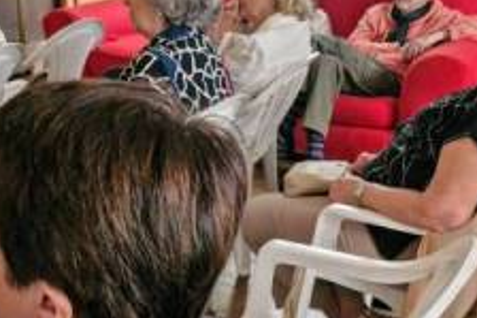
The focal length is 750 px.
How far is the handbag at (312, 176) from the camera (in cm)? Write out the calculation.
Edges: (284, 175), (348, 171)
True size ≈ 18.0 cm
Apparent size = √((348 − 284)² + (175 − 171)²) = 64 px
Distance = focal length × true size / apparent size = 750 × 18.0 / 64 = 210.9 cm
